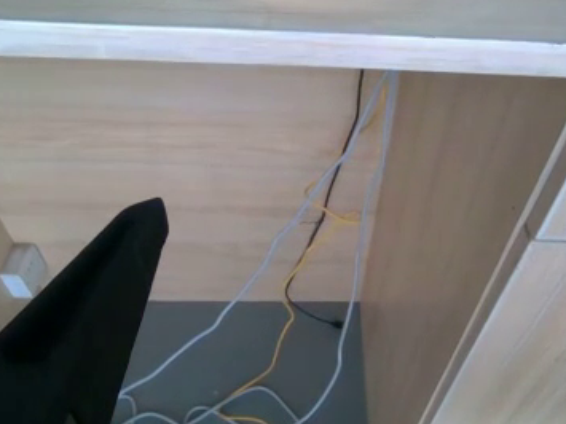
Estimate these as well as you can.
Question: the spot at (283, 56) vs the spot at (450, 286), which is further away
Reply in plain English.
Answer: Checking the spot at (283, 56) against the spot at (450, 286), the farther from the camera turns out to be the spot at (450, 286).

Question: Estimate how far the spot at (334, 215) lies from the spot at (450, 286) in the physical scene. Reply in plain English.
Answer: Between the spot at (450, 286) and the spot at (334, 215), the distance is 21.9 inches.

Question: I want to know how far the spot at (193, 98) is from the camera. Reply in plain English.
Answer: The estimated depth of the spot at (193, 98) from the camera is 35.7 inches.

